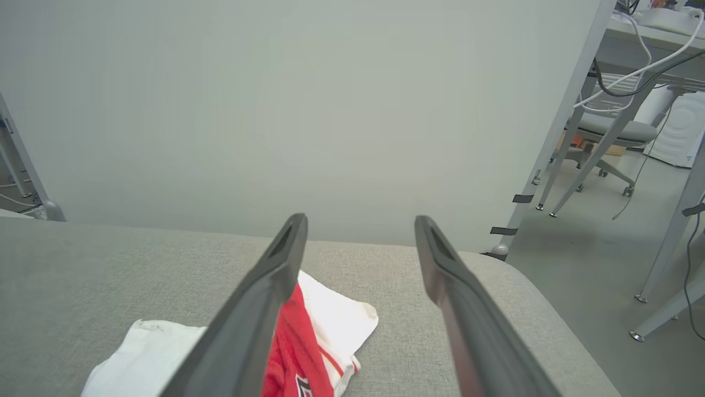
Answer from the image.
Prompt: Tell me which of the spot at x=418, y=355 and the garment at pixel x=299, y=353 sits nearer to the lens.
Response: the garment at pixel x=299, y=353

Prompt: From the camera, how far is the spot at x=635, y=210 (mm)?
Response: approx. 1555 mm

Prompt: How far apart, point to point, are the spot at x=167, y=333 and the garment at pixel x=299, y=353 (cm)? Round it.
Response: approx. 14 cm

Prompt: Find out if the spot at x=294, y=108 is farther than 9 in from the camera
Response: yes

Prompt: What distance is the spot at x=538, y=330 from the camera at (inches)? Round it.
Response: approx. 13 in

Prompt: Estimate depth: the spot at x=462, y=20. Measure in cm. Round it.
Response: approx. 45 cm

